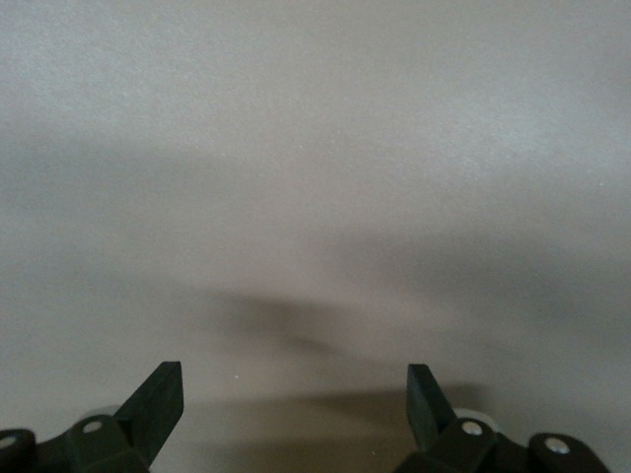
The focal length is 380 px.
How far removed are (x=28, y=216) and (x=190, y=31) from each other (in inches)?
5.14

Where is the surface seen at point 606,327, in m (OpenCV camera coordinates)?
(0.166, 0.050, 0.218)

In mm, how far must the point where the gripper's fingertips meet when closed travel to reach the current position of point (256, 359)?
62

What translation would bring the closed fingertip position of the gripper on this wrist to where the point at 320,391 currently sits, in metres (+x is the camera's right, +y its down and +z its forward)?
(0.012, 0.027, 0.060)

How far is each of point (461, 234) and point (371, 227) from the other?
0.05 metres

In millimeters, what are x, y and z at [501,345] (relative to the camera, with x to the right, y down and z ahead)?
(106, 61, 220)

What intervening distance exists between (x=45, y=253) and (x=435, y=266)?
0.21m

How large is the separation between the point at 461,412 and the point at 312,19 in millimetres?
229

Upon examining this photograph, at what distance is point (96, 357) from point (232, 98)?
0.17 m

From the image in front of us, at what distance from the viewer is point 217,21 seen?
0.19 meters

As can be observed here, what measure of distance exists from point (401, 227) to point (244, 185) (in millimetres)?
87

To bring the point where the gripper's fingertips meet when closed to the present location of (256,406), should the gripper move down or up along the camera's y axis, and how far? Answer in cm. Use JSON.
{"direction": "down", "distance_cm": 3.6}

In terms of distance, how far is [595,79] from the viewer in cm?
19.2

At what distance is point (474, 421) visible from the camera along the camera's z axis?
107 millimetres

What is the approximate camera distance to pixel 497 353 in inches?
8.69

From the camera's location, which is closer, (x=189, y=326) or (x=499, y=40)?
(x=499, y=40)

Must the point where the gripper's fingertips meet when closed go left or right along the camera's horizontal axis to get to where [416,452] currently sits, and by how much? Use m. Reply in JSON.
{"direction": "right", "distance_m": 0.033}

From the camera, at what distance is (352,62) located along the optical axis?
190mm

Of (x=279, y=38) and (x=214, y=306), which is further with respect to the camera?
(x=214, y=306)

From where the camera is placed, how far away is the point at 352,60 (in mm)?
190

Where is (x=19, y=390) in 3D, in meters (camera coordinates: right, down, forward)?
(-0.176, 0.088, 0.223)

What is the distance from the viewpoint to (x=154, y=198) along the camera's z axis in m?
0.20

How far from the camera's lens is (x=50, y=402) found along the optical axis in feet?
0.74

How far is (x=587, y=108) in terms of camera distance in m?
0.20
